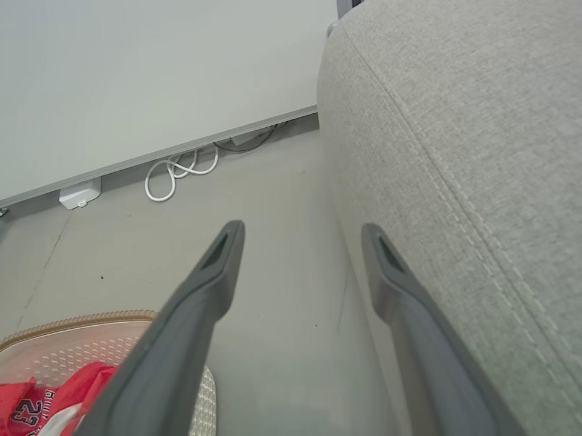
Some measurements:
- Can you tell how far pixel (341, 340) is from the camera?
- 16.4 inches
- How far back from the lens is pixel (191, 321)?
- 2.7 inches
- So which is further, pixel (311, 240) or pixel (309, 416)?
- pixel (311, 240)
